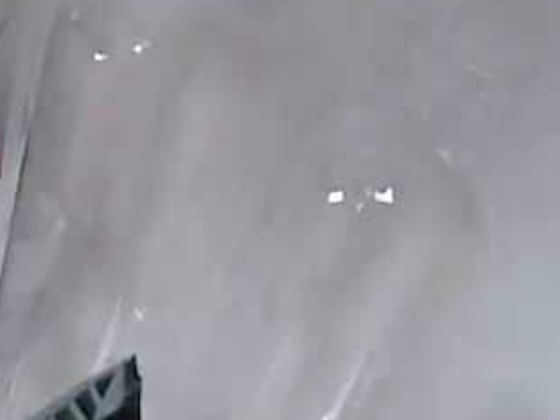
Q1. Which has the larger distance to the camera, the point at (x=532, y=171) or the point at (x=83, y=131)?
A1. point at (x=83, y=131)

Q2. I want to know how far the point at (x=245, y=306) is from the camera. Use mm. Just the number.
A2. 185

Q3. Estimate the distance from the camera to the point at (x=151, y=277). Use mm. Just the number.
A3. 192

Q4. The point at (x=463, y=397) is less than 110 millimeters from camera, true? (yes/no)
A4. No.

Q5. how far the point at (x=245, y=306) from the point at (x=151, y=277)
Use mm. Just the number.
A5. 25

Q6. Give the depth of the point at (x=151, y=297) relative to the camera. Use mm. Just the number.
A6. 193

Q7. What's the distance to the point at (x=318, y=341) from the camera position in mm? Just the number.
A7. 180

